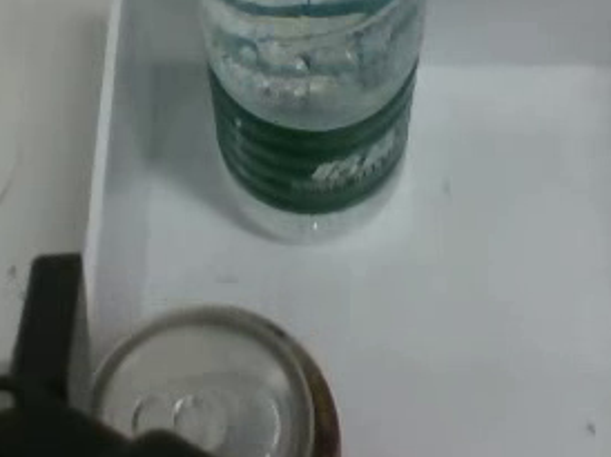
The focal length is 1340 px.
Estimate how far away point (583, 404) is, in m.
0.408
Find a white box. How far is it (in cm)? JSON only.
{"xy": [525, 257], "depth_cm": 43.1}
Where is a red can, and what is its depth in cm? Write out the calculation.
Location: (215, 409)
Endpoints: (118, 345), (337, 434)
Apparent size = sqrt((337 - 118)^2 + (434 - 345)^2) = 236 px
Physical size ≈ 5.4 cm
Depth = focal length * physical size / apparent size = 1340 * 5.4 / 236 = 30.7 cm
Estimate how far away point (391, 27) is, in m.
0.330
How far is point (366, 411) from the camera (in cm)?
41.5
